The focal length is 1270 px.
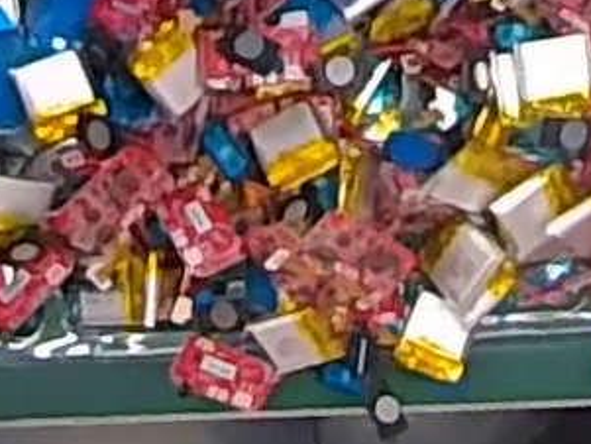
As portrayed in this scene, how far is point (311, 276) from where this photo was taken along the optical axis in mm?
315

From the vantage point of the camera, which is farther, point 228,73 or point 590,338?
point 590,338

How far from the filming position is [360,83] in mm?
334

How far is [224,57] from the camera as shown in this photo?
0.317 metres

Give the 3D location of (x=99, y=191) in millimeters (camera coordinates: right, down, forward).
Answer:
(-48, -7, 315)

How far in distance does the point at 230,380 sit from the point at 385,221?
0.059 m

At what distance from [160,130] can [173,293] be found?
0.140ft

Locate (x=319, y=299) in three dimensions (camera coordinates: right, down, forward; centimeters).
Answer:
(0.6, 2.0, 32.0)

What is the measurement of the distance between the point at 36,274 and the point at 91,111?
0.045 metres

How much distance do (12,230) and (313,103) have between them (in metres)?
0.082

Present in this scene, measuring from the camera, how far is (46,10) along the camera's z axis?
1.115ft

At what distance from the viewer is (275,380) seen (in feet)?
1.120

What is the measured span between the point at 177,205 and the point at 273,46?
4.6 cm

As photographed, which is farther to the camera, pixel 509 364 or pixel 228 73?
pixel 509 364

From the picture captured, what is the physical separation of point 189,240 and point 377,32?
73 millimetres

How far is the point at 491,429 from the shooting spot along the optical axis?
1.728ft

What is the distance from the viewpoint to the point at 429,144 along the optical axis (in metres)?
0.326

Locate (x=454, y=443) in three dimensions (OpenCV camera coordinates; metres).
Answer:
(0.067, 0.092, 0.525)

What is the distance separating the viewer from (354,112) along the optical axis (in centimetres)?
33.3

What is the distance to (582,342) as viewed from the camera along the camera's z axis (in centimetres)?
35.0
